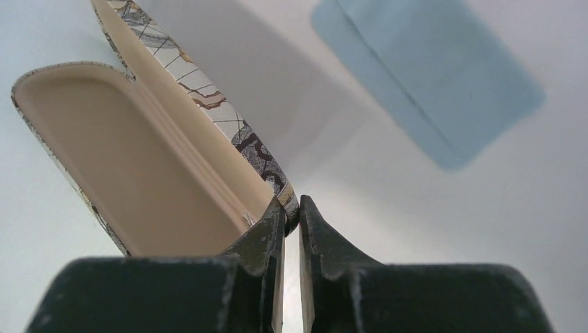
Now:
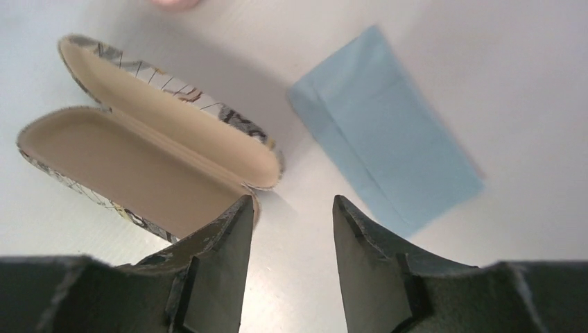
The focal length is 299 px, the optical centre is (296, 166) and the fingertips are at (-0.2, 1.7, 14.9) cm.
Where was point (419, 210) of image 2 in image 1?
[468, 135]
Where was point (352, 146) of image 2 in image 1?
[388, 69]
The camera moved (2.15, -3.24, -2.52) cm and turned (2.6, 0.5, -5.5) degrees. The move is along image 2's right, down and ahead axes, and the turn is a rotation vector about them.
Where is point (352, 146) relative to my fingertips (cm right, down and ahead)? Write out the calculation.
Same point in image 1: (388, 69)
Lens distortion: small
Without the rotation = (388, 69) rotated by (-2.6, -0.5, 5.5) degrees = (392, 93)
Parallax in y = 93 - 146 = -53 px
Pixels from centre = 93 - 166 = -73 px
Depth = (focal length · move down - pixels from centre · move ahead) / parallax = (299 · (-3.24) - (-73) · (-2.52)) / (-53) = (-968.76 - 183.96) / (-53) = -1152.72 / (-53) = 21.7 cm
Right of the camera = (x - centre x) · depth / focal length = (352 - 296) · 21.7 / 299 = 4.1 cm
Down from the camera = (y - centre y) · depth / focal length = (146 - 166) · 21.7 / 299 = -1.5 cm
Offset = (right, down, depth) - fingertips = (4.1, -1.5, 21.7) - (-0.2, 1.7, 14.9) = (4.3, -3.2, 6.8) cm
Between the fingers? no
